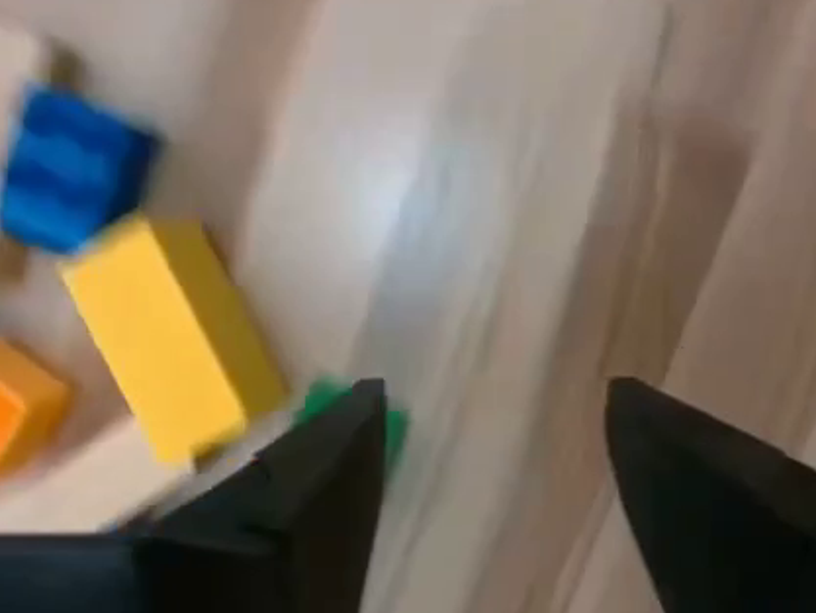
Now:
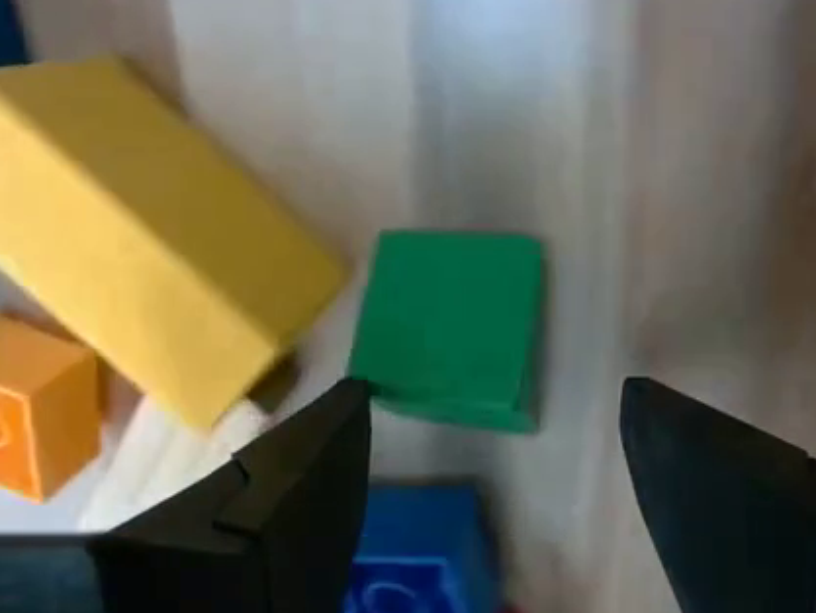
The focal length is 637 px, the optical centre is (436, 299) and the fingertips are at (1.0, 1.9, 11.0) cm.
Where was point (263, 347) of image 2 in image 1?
[239, 417]
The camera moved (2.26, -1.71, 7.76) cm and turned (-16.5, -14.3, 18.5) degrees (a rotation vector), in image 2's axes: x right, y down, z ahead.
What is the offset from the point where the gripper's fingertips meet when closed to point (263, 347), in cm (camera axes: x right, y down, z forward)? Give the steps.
In image 1: (239, 417)
Lens distortion: small
Corrected for the turn = (239, 417) rotated by (16.5, 14.3, -18.5) degrees = (420, 261)
Shift in x = 420 − 263 = 157 px
Pixels from centre = 420 − 436 = -16 px
Depth = (focal length × move right − pixels from centre × move ahead) ÷ shift = (637 × 2.26 − (-16) × 7.76) ÷ 157 = (1439.62 − (-124.16)) ÷ 157 = 1563.78 ÷ 157 = 10.0 cm
Right of the camera = (x − centre x) × depth ÷ focal length = (263 − 436) × 10.0 ÷ 637 = -2.7 cm
Down from the camera = (y − centre y) × depth ÷ focal length = (347 − 299) × 10.0 ÷ 637 = 0.8 cm
From the fingertips = (right, down, depth) − fingertips = (-2.7, 0.8, 10.0) − (1.0, 1.9, 11.0) = (-3.7, -1.1, -1.0) cm
Is that point where the fingertips would close? maybe
